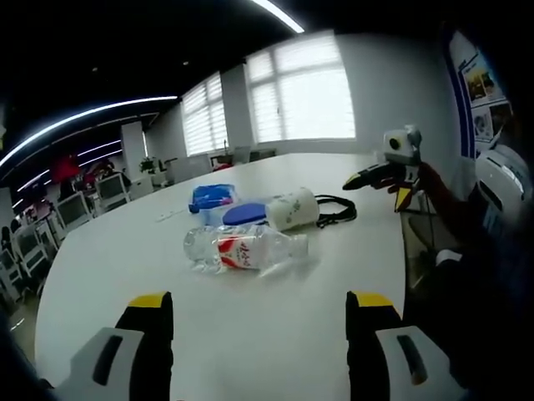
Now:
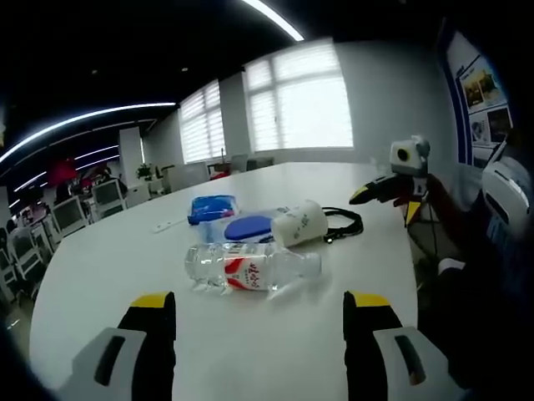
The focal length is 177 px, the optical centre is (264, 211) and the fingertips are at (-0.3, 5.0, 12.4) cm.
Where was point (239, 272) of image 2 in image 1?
[232, 251]
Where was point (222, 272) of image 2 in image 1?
[216, 252]
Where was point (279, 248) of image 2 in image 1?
[271, 231]
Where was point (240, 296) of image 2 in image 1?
[234, 275]
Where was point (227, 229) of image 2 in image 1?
[225, 215]
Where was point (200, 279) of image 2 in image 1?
[198, 260]
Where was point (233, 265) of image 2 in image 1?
[226, 244]
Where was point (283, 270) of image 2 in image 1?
[273, 250]
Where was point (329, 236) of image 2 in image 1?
[321, 221]
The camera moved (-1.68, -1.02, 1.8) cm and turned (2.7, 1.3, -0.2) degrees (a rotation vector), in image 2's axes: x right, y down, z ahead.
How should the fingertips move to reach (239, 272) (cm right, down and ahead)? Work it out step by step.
Match in image 1: (232, 251)
Lens distortion: small
Without the rotation = (232, 251) rotated by (-2.7, -1.3, 0.2) degrees = (227, 260)
Disparity in x = 227 - 239 = -12 px
Pixels from centre = 227 - 264 = -37 px
Depth = (focal length · move right - pixels from centre · move ahead) / disparity = (177 · (-1.68) - (-37) · 1.8) / (-12) = (-297.36 - (-66.6)) / (-12) = -230.76 / (-12) = 19.2 cm
Right of the camera ≈ -2.8 cm
Down from the camera ≈ 6.9 cm
Offset = (right, down, depth) - fingertips = (-2.8, 6.9, 19.2) - (-0.3, 5.0, 12.4) = (-2.5, 1.9, 6.8) cm
Is that point where the fingertips would close? no
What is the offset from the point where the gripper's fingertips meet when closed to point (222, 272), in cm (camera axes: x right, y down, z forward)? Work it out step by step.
Match in image 1: (216, 252)
Lens distortion: too large to triangulate
Estimated depth ≈ 20.0 cm
Right of the camera ≈ -5.0 cm
Down from the camera ≈ 7.3 cm
Offset = (right, down, depth) - fingertips = (-5.0, 7.3, 20.0) - (-0.3, 5.0, 12.4) = (-4.7, 2.3, 7.6) cm
Is that point where the fingertips would close? no
